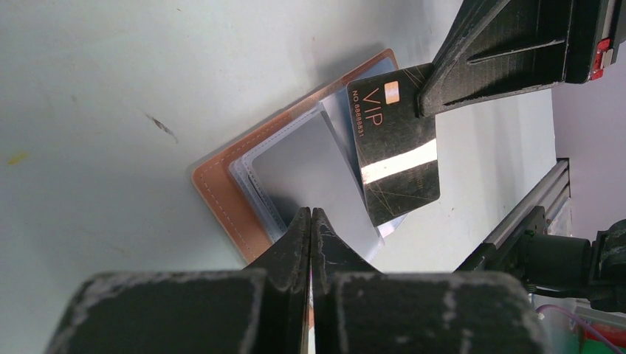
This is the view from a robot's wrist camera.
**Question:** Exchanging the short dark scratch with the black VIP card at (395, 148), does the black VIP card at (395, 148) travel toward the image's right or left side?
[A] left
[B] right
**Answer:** A

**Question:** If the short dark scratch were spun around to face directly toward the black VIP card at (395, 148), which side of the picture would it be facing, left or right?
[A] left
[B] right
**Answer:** B

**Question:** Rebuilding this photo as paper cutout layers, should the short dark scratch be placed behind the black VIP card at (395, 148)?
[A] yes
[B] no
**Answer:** B

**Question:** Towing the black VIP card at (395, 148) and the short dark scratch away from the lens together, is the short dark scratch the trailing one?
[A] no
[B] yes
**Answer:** B

